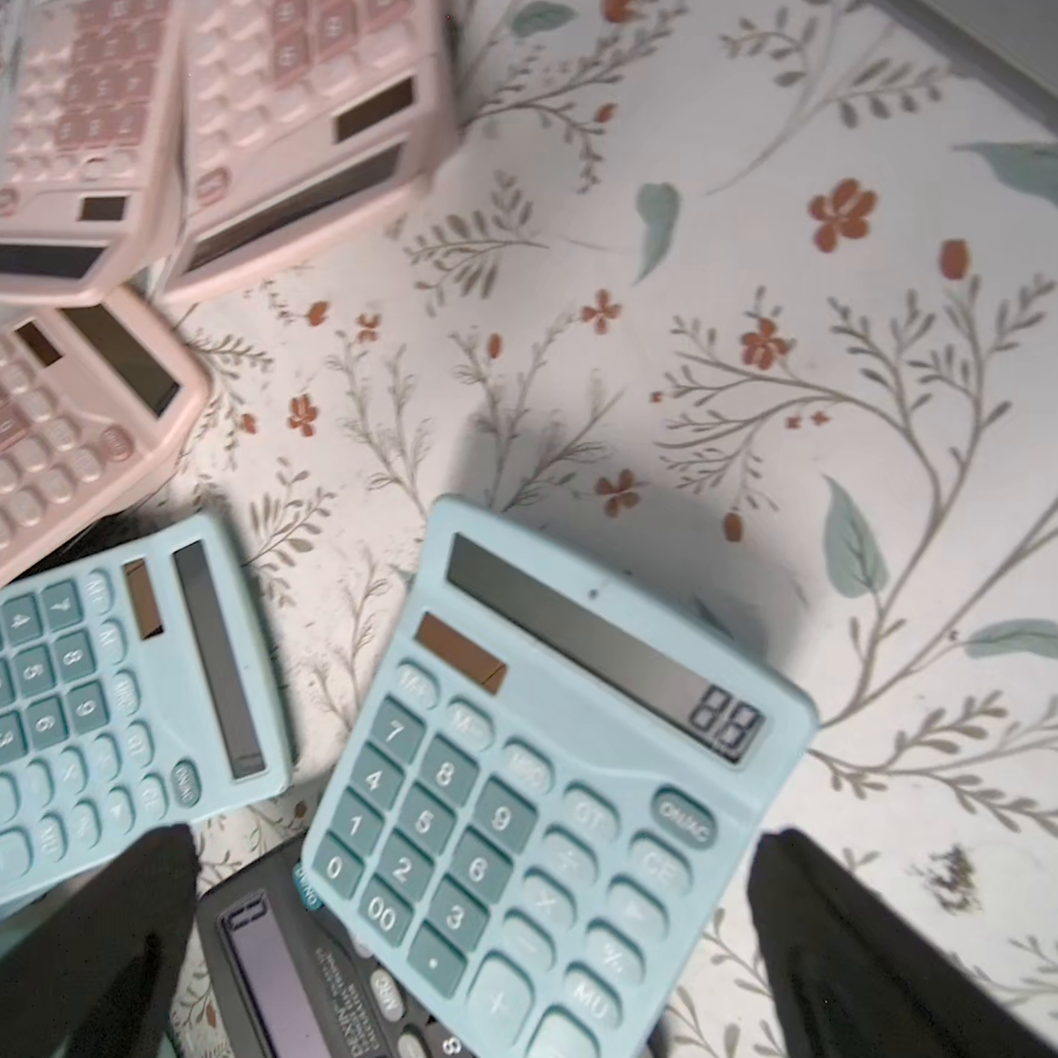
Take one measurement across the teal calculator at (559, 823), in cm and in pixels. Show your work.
Real size: about 12.4 cm
Opposite edges: (359, 714), (713, 907)
Size in the image = sqrt((713 - 359)^2 + (907 - 714)^2) = 403 px
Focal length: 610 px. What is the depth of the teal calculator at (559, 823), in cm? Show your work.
Distance from the camera = focal length * real size / size in the image = 610 * 12.4 / 403 = 18.8 cm
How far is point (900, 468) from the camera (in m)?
0.170
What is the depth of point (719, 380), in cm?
19.1
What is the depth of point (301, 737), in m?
0.276
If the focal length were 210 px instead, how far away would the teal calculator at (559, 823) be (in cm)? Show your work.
Distance from the camera = focal length * real size / size in the image = 210 * 12.4 / 403 = 6.5 cm
